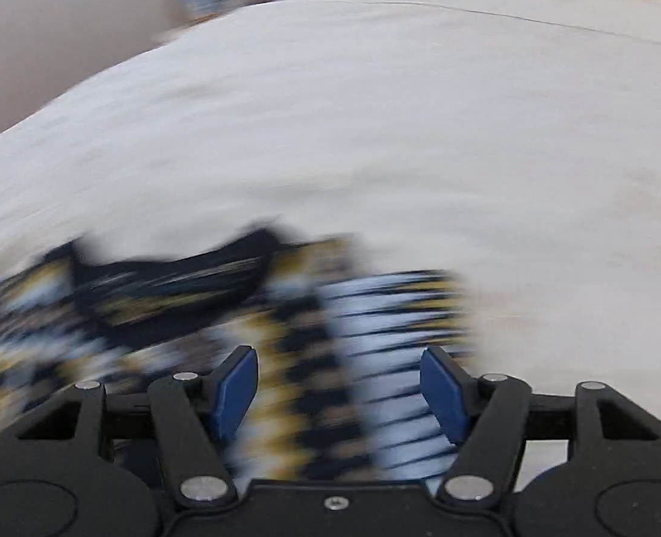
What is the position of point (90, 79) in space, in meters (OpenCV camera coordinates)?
(-0.449, -0.350, 0.705)

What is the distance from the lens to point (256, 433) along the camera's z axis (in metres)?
0.200

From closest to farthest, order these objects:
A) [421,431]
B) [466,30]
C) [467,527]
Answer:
1. [467,527]
2. [421,431]
3. [466,30]

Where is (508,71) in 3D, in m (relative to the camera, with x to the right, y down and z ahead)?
(0.211, -0.233, 0.470)

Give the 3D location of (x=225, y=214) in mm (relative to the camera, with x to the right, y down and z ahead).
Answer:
(-79, -41, 330)

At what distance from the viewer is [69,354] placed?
249 millimetres

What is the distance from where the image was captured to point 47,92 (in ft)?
3.535

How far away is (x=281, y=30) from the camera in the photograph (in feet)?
2.314

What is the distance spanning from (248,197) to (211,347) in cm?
13.8

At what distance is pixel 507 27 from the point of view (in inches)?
23.35

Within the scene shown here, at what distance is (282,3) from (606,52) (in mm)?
673

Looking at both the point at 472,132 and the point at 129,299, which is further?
the point at 472,132

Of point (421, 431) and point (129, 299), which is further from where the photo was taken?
point (129, 299)

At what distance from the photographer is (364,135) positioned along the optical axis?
38.8 cm

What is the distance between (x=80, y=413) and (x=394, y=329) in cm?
17.6

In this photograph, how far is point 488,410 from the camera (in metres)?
0.080

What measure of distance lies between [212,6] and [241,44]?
32.89 inches

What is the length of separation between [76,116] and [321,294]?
538mm

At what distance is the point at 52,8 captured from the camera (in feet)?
3.206

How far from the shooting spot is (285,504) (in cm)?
5.6

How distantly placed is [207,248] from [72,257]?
0.114 meters

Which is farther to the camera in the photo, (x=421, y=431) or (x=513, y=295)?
(x=513, y=295)

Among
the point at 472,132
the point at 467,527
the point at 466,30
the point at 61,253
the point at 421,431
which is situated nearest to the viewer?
the point at 467,527
